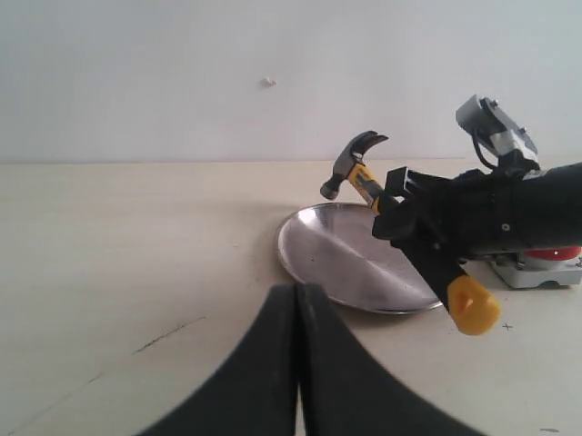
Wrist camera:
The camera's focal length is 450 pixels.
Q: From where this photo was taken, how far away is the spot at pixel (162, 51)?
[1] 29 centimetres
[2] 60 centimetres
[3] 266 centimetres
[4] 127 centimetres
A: [2] 60 centimetres
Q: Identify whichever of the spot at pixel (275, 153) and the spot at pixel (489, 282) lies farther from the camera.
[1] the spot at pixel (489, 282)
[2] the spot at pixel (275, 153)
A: [2] the spot at pixel (275, 153)
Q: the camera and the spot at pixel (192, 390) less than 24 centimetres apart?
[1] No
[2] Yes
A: [1] No
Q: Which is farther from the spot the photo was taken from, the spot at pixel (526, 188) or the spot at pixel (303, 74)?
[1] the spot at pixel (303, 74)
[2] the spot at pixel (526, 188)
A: [1] the spot at pixel (303, 74)
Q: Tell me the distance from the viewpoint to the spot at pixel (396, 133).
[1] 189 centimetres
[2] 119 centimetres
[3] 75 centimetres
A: [3] 75 centimetres
